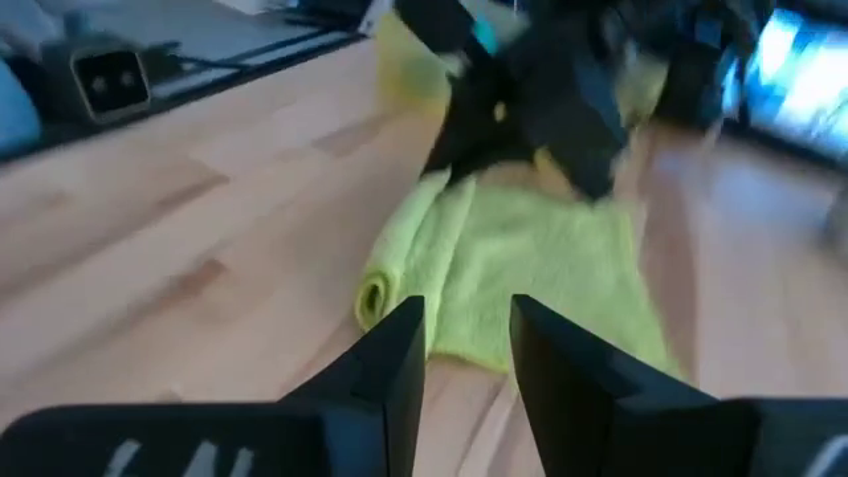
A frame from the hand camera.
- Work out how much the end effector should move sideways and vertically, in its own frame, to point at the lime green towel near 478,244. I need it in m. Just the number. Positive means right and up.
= [0.023, -0.045]
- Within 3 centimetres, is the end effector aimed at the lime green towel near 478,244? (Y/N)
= N
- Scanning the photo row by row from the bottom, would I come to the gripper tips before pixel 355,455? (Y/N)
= N
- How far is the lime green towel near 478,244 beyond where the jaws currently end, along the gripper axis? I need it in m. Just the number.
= 0.165
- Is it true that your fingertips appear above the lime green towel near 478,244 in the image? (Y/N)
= N
